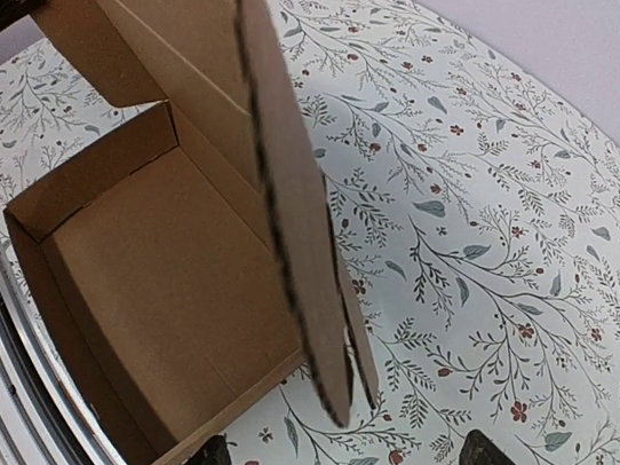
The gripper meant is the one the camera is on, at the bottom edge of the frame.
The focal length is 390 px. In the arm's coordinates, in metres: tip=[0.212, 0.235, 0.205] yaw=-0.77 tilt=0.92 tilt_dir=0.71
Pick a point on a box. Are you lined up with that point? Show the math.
Box: pixel (184, 269)
Where the gripper would land if it went straight down: (313, 447)
Error right in the image ≈ -0.111 m
Error up in the image ≈ 0.139 m
Image right, in the arm's axes = (cos(yaw), sin(yaw)) = (cos(-0.77), sin(-0.77)) = (0.718, -0.696)
Image up, in the arm's axes = (-sin(yaw), cos(yaw)) = (0.696, 0.718)
Move = error right × image right + error up × image up = -0.111 × (0.718, -0.696) + 0.139 × (0.696, 0.718) = (0.017, 0.177) m
Target = tip + move = (0.212, 0.235) + (0.017, 0.177) = (0.229, 0.412) m
Distance to move = √(0.017² + 0.177²) = 0.178 m
Lined up (within 0.02 m)? 0.178 ≥ 0.02, so no
